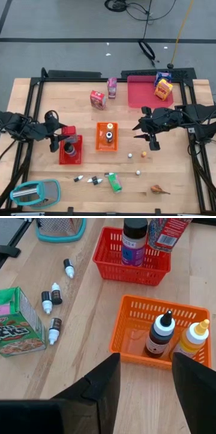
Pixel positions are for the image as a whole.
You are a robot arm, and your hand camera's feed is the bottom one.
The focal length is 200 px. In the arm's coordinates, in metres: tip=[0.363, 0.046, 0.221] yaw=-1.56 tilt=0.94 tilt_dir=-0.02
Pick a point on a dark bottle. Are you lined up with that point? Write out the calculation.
Dark bottle: pixel (162, 335)
Spot straight below the gripper: (128, 419)
Gap right in the picture ~ 0.042 m
Gap up in the picture ~ 0.093 m
Picture right, in the arm's axes = (cos(yaw), sin(yaw)) = (cos(-1.56), sin(-1.56)) = (0.011, -1.000)
Picture up, in the arm's axes = (-sin(yaw), cos(yaw)) = (1.000, 0.011)
Move = gap right * picture right + gap up * picture up = 0.042 * (0.011, -1.000) + 0.093 * (1.000, 0.011) = (0.093, -0.041) m
New position = tip + move = (0.363, 0.046) + (0.093, -0.041) = (0.456, 0.005) m
Distance to move = sqrt(0.093**2 + (-0.041)**2) = 0.102 m
Lined up (within 0.02 m)? 0.102 >= 0.02, so no
